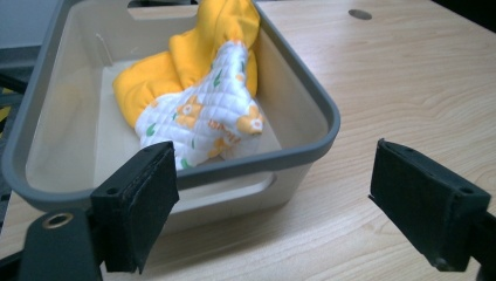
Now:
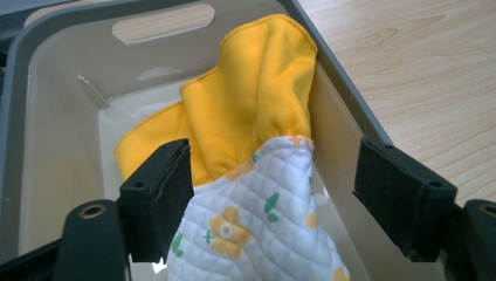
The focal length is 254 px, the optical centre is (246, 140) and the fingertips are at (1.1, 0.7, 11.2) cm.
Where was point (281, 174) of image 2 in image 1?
[225, 60]
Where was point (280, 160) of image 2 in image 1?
[225, 54]
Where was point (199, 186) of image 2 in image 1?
[173, 94]
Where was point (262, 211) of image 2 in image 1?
[212, 86]
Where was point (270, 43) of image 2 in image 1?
[227, 1]
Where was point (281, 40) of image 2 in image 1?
[234, 0]
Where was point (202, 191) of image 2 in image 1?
[175, 96]
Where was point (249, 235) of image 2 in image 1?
[203, 107]
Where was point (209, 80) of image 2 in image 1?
[189, 35]
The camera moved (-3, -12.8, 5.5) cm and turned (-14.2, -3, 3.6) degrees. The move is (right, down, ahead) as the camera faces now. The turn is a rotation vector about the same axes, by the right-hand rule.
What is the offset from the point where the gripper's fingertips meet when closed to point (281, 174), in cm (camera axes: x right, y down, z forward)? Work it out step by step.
Match in image 1: (225, 60)
Lens distortion: small
Without the rotation = (225, 60) rotated by (14.2, 3, -3.6) degrees = (229, -15)
Disparity in y = -15 − 174 = -189 px
Pixels from centre = -15 − 140 = -155 px
Depth = (focal length × move down − pixels from centre × move ahead) / disparity = (254 × (-12.8) − (-155) × 5.5) / (-189) = (-3251.2 − (-852.5)) / (-189) = -2398.7 / (-189) = 12.7 cm
Right of the camera = (x − centre x) × depth / focal length = (281 − 246) × 12.7 / 254 = 1.8 cm
Down from the camera = (y − centre y) × depth / focal length = (174 − 140) × 12.7 / 254 = 1.7 cm
From the fingertips = (right, down, depth) − fingertips = (1.8, 1.7, 12.7) − (1.1, 0.7, 11.2) = (0.7, 1.0, 1.5) cm
Would closing now pinch that exact spot? maybe
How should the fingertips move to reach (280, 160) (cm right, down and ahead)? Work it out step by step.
Match in image 1: (225, 54)
Lens distortion: small
Without the rotation = (225, 54) rotated by (14.2, 3, -3.6) degrees = (228, -22)
Disparity in y = -22 − 160 = -182 px
Pixels from centre = -22 − 140 = -162 px
Depth = (focal length × move down − pixels from centre × move ahead) / disparity = (254 × (-12.8) − (-162) × 5.5) / (-182) = (-3251.2 − (-891)) / (-182) = -2360.2 / (-182) = 13.0 cm
Right of the camera = (x − centre x) × depth / focal length = (280 − 246) × 13.0 / 254 = 1.7 cm
Down from the camera = (y − centre y) × depth / focal length = (160 − 140) × 13.0 / 254 = 1.0 cm
From the fingertips = (right, down, depth) − fingertips = (1.7, 1.0, 13.0) − (1.1, 0.7, 11.2) = (0.6, 0.3, 1.8) cm
Would closing now pinch that exact spot? no
